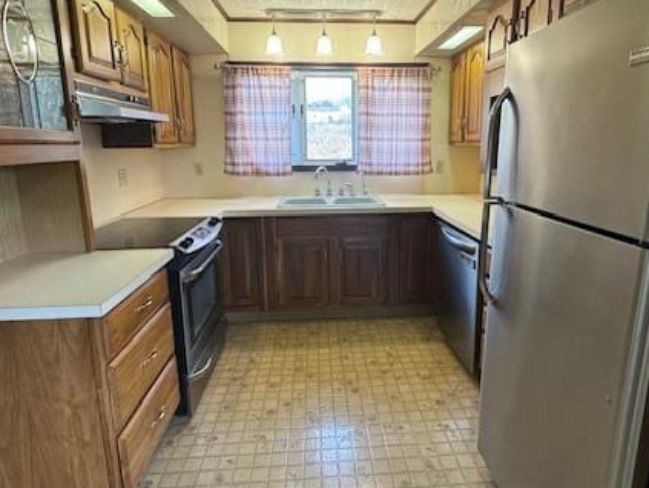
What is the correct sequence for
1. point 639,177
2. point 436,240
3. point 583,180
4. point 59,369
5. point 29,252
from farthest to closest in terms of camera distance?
point 436,240 → point 29,252 → point 59,369 → point 583,180 → point 639,177

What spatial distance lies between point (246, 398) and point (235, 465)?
19.6 inches

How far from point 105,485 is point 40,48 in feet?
5.18

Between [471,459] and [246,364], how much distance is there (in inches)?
56.9

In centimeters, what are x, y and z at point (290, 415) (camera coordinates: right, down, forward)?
(-17, 88, 224)

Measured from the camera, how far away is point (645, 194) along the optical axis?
0.83 m

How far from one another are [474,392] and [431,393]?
245 millimetres

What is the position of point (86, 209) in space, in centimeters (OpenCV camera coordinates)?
(-107, -17, 191)

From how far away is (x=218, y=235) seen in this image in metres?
2.74

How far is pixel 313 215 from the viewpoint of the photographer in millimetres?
3058

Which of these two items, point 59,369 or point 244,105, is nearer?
point 59,369

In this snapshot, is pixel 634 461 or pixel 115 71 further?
pixel 115 71

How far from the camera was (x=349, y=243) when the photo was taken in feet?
10.3

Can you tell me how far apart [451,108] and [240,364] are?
2647mm

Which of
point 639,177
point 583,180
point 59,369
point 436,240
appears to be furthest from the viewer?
point 436,240

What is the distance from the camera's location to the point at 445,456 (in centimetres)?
191

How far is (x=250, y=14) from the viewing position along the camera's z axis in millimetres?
3171

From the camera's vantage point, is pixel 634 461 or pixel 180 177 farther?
pixel 180 177

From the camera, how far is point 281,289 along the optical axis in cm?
321

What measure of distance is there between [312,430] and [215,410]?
0.55 m

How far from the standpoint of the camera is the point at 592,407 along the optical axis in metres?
1.04

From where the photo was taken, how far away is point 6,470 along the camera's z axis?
1.47 meters

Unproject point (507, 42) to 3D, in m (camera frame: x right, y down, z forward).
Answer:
(0.97, -1.07, 2.07)
